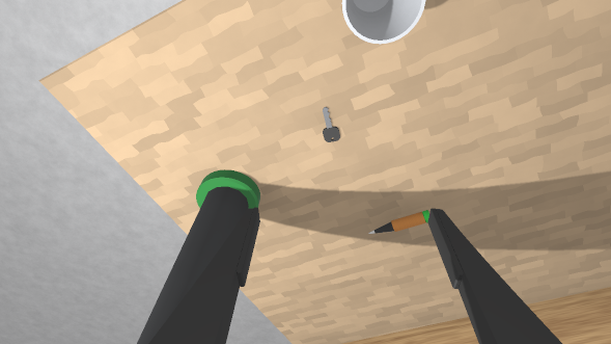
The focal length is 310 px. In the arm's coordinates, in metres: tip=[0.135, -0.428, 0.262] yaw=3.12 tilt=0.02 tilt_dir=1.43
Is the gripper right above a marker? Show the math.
Marker: at (404, 222)
Spot straight below the gripper: (331, 40)
Error right in the image ≈ 0.113 m
Error up in the image ≈ -0.269 m
Image right, in the arm's axes = (cos(yaw), sin(yaw)) = (cos(3.12), sin(3.12)) = (-1.000, 0.022)
Image up, in the arm's axes = (-sin(yaw), cos(yaw)) = (-0.022, -1.000)
Move = error right × image right + error up × image up = 0.113 × (-1.000, 0.022) + (-0.269) × (-0.022, -1.000) = (-0.107, 0.271) m
New position = tip + move = (0.135, -0.428) + (-0.107, 0.271) = (0.028, -0.157) m
Distance to move = √((-0.107)² + 0.271²) = 0.291 m
Lined up (within 0.02 m)? 0.291 ≥ 0.02, so no
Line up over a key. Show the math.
Key: at (330, 129)
Spot straight below the gripper: (331, 40)
Error right in the image ≈ 0.000 m
Error up in the image ≈ -0.113 m
Image right, in the arm's axes = (cos(yaw), sin(yaw)) = (cos(3.12), sin(3.12)) = (-1.000, 0.022)
Image up, in the arm's axes = (-sin(yaw), cos(yaw)) = (-0.022, -1.000)
Move = error right × image right + error up × image up = 0.000 × (-1.000, 0.022) + (-0.113) × (-0.022, -1.000) = (0.002, 0.113) m
New position = tip + move = (0.135, -0.428) + (0.002, 0.113) = (0.137, -0.315) m
Distance to move = √(0.002² + 0.113²) = 0.113 m
Lined up before moving (within 0.02 m)? 0.113 ≥ 0.02, so no
